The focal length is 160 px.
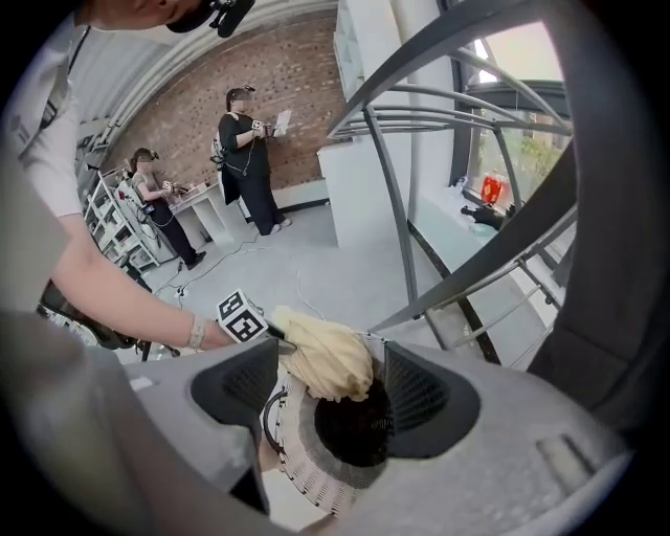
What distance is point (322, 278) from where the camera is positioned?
1110 mm

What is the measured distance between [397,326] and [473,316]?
405 millimetres

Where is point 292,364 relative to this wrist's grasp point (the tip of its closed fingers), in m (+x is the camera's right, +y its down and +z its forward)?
(-0.085, 0.192, 0.247)

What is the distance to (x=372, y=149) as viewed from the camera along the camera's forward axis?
0.837 m

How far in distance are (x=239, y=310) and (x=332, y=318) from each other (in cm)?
68.2

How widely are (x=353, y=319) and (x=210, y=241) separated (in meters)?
2.376

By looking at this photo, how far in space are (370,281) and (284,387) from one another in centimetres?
81.9

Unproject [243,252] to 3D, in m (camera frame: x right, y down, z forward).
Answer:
(-0.931, -0.149, 1.587)

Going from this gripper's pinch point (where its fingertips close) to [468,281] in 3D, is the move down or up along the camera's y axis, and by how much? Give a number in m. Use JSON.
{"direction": "up", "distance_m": 0.042}

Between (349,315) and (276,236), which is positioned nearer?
(349,315)

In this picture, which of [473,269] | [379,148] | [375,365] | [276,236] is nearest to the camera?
[473,269]

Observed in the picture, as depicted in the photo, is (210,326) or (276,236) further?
(276,236)

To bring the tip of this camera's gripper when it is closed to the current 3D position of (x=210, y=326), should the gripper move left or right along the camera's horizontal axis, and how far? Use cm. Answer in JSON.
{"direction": "left", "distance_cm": 21.7}

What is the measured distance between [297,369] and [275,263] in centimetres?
110.0

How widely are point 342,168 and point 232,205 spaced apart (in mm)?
1687

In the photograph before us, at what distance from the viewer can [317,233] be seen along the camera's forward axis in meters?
1.568

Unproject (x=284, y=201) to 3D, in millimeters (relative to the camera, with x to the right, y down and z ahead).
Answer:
(-632, -908, 2073)

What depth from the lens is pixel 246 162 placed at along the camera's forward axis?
1.143m

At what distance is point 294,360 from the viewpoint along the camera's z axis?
35.5 cm

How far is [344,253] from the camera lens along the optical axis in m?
1.263

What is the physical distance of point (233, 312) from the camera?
252 mm

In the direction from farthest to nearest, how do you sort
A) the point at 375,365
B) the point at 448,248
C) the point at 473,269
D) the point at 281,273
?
the point at 281,273 > the point at 448,248 > the point at 375,365 > the point at 473,269

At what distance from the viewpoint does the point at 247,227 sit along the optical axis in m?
2.073

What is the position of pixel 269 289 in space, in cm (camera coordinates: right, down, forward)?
(-44.6, 17.0, 112.8)

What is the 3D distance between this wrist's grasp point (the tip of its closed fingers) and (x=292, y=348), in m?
0.293

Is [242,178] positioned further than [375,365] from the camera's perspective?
Yes

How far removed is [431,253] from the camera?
100.7cm
